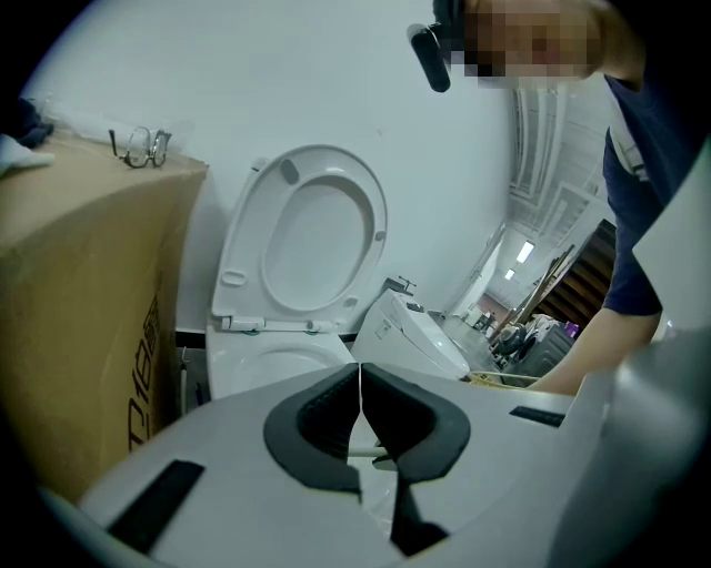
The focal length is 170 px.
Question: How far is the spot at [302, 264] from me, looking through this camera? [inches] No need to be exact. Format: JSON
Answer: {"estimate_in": 14}

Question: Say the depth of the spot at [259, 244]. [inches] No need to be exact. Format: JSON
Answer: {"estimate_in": 10}

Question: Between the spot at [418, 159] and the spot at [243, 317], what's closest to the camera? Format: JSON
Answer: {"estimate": "spot at [243, 317]"}

